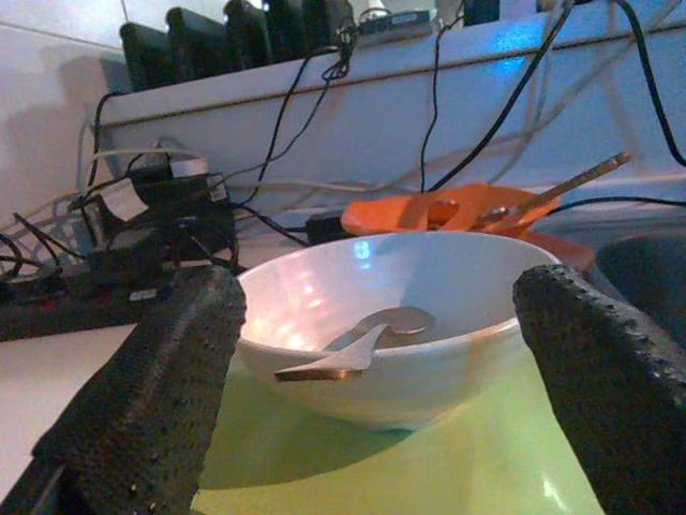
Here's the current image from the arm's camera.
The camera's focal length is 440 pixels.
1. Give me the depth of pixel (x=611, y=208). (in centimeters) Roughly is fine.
Roughly 51 centimeters
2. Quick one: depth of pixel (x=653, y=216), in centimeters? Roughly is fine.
Roughly 47 centimeters
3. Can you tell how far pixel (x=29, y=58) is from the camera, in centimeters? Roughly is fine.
Roughly 58 centimeters
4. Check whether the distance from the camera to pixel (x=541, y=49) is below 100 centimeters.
Yep
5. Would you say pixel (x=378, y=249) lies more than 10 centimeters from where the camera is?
Yep
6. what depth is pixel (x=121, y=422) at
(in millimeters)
Roughly 56 millimeters
